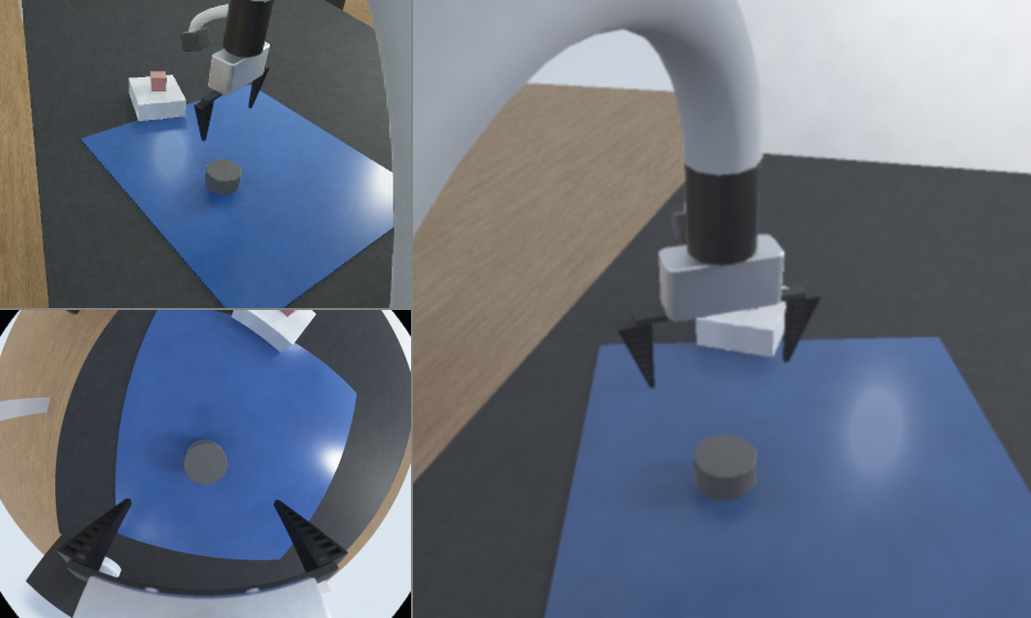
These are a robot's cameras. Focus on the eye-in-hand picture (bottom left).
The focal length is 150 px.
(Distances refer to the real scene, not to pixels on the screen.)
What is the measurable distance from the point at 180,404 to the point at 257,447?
0.12m

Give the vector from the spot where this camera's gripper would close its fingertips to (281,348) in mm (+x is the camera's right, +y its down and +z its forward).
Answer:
(109, -193, 47)

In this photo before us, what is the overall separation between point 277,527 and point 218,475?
18.7cm

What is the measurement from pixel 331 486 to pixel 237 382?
28.2 centimetres

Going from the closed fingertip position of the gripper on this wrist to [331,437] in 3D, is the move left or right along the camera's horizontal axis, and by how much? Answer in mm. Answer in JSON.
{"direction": "right", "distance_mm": 231}

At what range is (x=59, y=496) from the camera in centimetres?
23.6

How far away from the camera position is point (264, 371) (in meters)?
0.17

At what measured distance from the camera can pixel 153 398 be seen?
0.18 m

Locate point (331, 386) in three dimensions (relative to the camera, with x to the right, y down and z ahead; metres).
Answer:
(0.220, -0.137, 0.172)

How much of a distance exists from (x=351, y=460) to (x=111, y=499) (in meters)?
0.50

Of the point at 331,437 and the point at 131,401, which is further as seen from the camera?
the point at 331,437

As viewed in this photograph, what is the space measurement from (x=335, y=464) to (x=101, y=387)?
44.0 cm

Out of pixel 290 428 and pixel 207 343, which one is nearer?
pixel 207 343

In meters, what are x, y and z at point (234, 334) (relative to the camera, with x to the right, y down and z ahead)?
(0.041, -0.181, 0.153)

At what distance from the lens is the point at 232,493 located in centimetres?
23.1

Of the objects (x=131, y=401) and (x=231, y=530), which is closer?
(x=131, y=401)

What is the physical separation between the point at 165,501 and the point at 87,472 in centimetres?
15.9

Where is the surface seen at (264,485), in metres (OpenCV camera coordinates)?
(0.096, 0.035, 0.228)

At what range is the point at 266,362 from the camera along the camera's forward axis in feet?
0.55

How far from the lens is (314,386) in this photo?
175 mm

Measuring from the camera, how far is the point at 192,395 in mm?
183

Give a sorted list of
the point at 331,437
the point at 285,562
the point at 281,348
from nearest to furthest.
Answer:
1. the point at 281,348
2. the point at 331,437
3. the point at 285,562

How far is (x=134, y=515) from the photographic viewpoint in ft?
0.80

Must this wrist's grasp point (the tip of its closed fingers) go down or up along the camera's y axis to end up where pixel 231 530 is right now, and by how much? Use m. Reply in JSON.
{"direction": "down", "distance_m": 0.093}

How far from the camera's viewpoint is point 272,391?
0.593 feet

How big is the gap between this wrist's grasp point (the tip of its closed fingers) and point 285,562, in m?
0.41

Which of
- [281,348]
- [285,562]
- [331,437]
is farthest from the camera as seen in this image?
[285,562]
